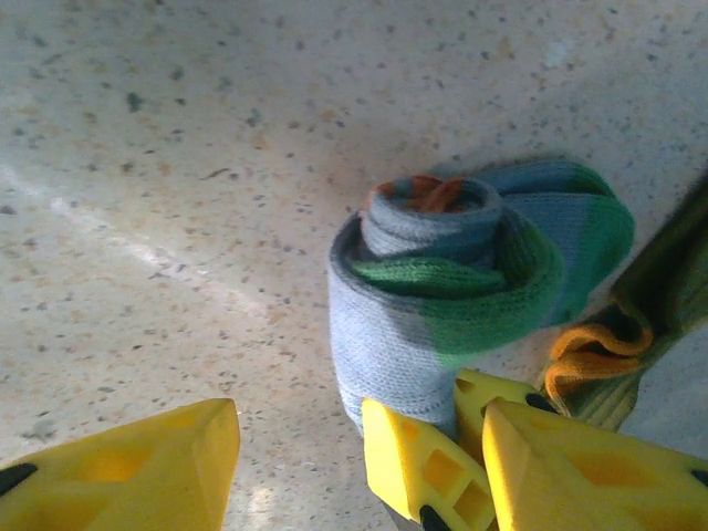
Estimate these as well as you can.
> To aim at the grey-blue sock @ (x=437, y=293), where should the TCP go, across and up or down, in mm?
right 19, then up 19
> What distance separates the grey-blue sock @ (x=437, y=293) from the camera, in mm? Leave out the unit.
105
